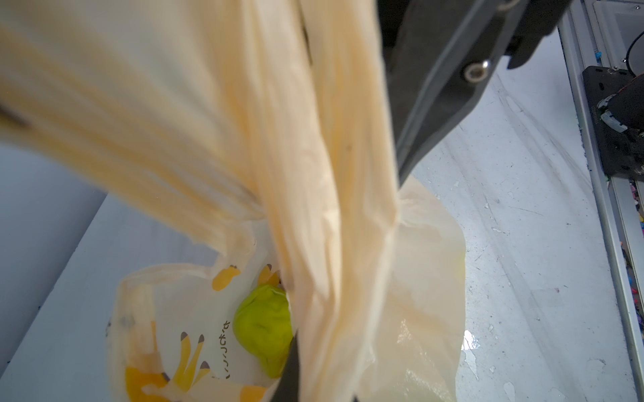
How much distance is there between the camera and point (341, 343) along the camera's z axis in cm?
6.6

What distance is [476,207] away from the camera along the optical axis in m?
0.320

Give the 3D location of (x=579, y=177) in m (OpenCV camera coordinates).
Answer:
(0.382, -0.028, 0.329)

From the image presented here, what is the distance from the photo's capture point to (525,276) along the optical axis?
0.936ft

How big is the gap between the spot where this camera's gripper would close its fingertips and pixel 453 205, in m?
0.304

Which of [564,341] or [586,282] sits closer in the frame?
[564,341]

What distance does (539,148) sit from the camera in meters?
0.348

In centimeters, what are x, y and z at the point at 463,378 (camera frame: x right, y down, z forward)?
(16.2, 18.6, 25.0)

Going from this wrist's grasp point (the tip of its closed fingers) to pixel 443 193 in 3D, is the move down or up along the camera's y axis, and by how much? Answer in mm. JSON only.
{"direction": "up", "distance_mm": 56}

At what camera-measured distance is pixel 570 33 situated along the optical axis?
0.434m

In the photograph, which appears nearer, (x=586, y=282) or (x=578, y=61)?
(x=586, y=282)

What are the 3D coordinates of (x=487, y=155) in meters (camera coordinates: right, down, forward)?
(0.263, -0.060, 0.348)

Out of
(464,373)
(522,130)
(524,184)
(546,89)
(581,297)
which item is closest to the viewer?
(464,373)

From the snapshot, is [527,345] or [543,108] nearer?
[527,345]

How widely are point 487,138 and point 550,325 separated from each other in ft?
0.811

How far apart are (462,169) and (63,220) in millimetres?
591

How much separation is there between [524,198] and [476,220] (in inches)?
3.11

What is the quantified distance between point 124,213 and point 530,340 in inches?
22.13

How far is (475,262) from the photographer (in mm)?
294

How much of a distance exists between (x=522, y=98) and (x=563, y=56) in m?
0.137

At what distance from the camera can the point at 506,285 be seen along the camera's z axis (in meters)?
0.283

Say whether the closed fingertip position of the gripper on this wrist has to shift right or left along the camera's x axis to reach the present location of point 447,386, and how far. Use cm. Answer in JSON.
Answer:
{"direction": "right", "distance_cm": 14.1}

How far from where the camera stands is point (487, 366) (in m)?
0.255

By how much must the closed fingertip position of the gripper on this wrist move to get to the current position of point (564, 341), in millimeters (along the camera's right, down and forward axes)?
(286, 103, 166)

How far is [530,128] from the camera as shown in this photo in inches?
14.26

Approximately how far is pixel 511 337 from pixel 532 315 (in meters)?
0.038

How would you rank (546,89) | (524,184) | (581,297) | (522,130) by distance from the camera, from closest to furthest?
(581,297)
(524,184)
(522,130)
(546,89)
